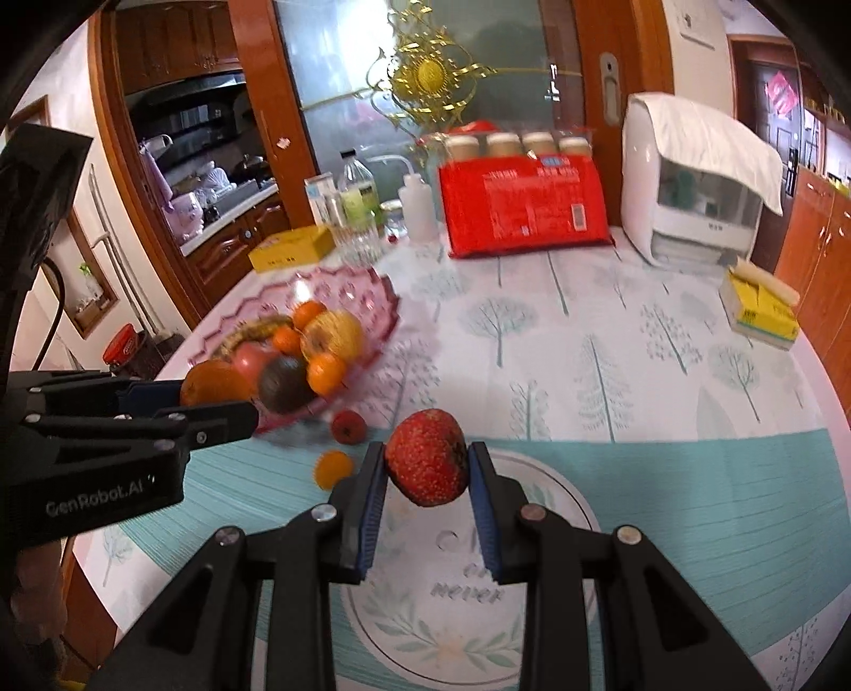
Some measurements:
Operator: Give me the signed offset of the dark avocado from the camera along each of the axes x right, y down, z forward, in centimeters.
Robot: (-13.6, 2.5, 29.1)
